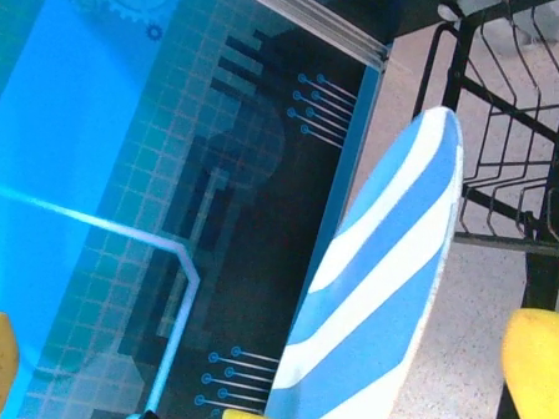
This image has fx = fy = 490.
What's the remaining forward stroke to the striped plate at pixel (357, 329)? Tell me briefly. About 8.3 cm along the axis.
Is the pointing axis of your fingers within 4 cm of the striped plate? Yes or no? no
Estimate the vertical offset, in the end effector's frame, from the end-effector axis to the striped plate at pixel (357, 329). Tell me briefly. Move the gripper 8.4 cm down.
